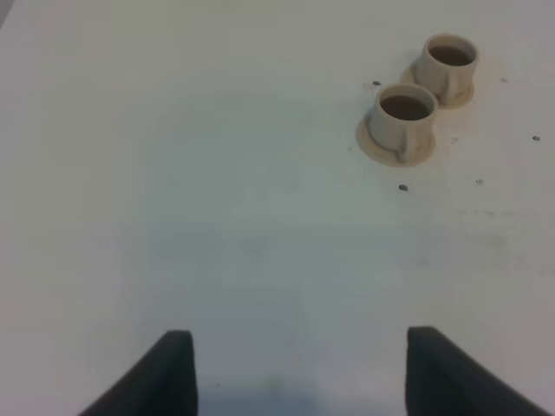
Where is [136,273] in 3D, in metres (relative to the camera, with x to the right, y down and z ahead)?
(-0.079, 0.034, 0.288)

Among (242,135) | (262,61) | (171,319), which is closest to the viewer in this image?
(171,319)

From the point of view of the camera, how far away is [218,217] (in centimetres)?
31.3

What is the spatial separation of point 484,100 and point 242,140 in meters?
0.183

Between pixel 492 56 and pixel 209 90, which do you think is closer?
pixel 209 90

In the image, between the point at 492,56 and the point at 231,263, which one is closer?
the point at 231,263

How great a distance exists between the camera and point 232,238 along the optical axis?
0.305 m

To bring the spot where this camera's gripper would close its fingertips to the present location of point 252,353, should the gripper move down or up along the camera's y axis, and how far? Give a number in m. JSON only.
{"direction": "down", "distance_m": 0.042}

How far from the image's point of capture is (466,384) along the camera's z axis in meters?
0.091

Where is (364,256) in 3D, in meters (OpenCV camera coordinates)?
(0.048, 0.026, 0.305)

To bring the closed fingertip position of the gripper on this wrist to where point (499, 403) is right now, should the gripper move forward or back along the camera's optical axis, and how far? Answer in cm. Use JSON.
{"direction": "back", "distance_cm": 3.8}

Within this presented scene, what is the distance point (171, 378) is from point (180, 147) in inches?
10.22

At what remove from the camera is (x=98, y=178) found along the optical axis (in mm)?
324

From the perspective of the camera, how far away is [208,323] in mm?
274

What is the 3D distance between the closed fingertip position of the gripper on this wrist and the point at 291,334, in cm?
15.4

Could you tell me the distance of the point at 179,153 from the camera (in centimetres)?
33.9

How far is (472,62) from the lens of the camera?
354mm

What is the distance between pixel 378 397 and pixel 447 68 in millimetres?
217

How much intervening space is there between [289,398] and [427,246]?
0.399 ft

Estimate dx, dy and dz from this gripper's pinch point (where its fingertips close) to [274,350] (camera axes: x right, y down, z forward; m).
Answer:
(-0.007, 0.041, 0.145)

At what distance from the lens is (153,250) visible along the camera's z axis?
0.975ft

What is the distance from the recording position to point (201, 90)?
375 mm

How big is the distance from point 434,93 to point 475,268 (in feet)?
0.440

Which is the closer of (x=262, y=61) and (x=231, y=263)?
(x=231, y=263)

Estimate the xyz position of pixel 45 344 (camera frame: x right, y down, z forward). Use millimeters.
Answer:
(-117, 66, 262)

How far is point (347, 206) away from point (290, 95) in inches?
4.02

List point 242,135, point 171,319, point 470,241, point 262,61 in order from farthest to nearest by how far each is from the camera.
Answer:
point 262,61
point 242,135
point 470,241
point 171,319
